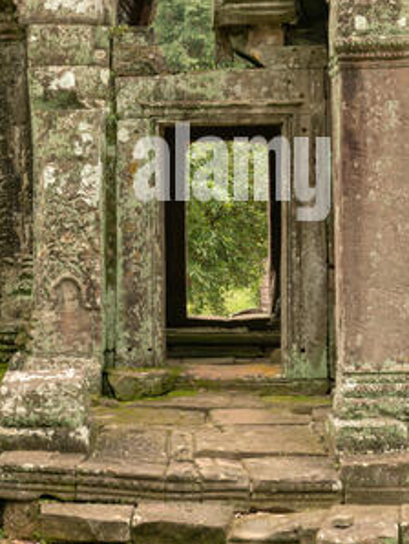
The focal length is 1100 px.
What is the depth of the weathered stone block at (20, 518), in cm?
565.2
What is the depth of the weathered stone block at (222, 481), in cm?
560.9
